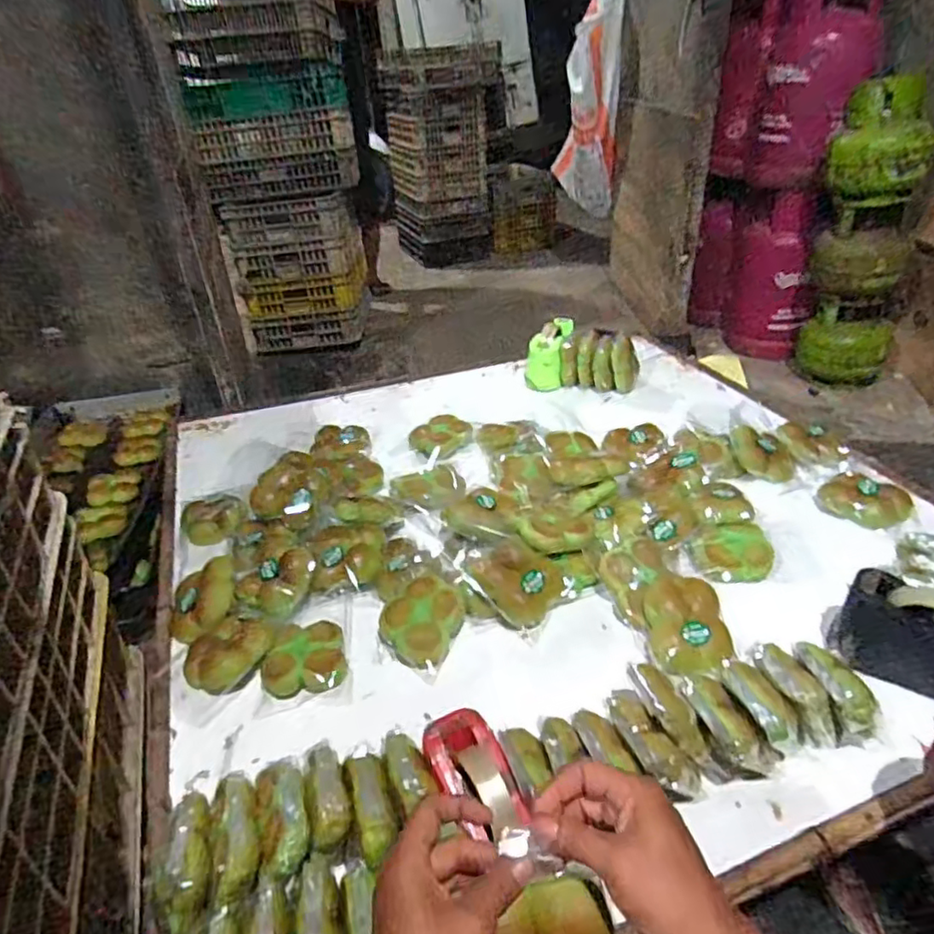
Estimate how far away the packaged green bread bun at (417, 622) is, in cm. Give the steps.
Opposite edges: (443, 579), (400, 662)
Physical span: about 12.6 cm
Span in pixels = sqrt((443 - 400)^2 + (662 - 579)^2) = 93 px
Focal length: about 630 px
Distance = focal length * physical span / span in pixels = 630 * 12.6 / 93 = 85.4 cm
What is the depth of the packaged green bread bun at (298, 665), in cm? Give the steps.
Opposite edges: (260, 665), (348, 665)
Physical span: about 11.5 cm
Span in pixels = 348 - 260 = 88 px
Distance = focal length * physical span / span in pixels = 630 * 11.5 / 88 = 82.3 cm
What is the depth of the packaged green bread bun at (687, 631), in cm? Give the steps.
Opposite edges: (687, 577), (687, 675)
Physical span: about 12.9 cm
Span in pixels = 675 - 577 = 98 px
Distance = focal length * physical span / span in pixels = 630 * 12.9 / 98 = 82.9 cm
